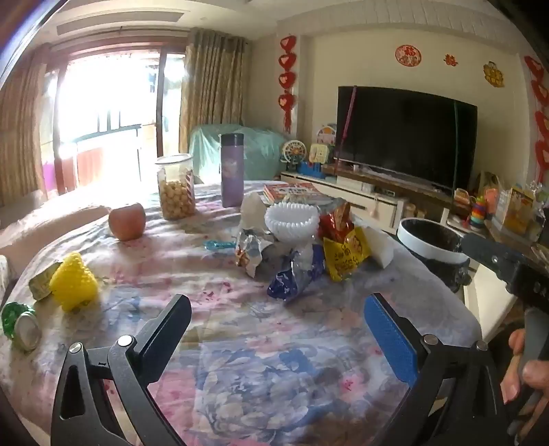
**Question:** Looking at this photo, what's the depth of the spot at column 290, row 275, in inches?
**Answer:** 9.7 in

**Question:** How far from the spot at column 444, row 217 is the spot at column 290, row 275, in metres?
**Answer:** 1.466 m

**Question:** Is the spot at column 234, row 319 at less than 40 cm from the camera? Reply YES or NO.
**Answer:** YES

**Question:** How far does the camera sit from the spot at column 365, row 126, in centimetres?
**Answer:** 143.4 cm

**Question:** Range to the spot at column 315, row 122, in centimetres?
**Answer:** 192.6 cm

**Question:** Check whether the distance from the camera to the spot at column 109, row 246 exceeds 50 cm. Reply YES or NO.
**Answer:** NO

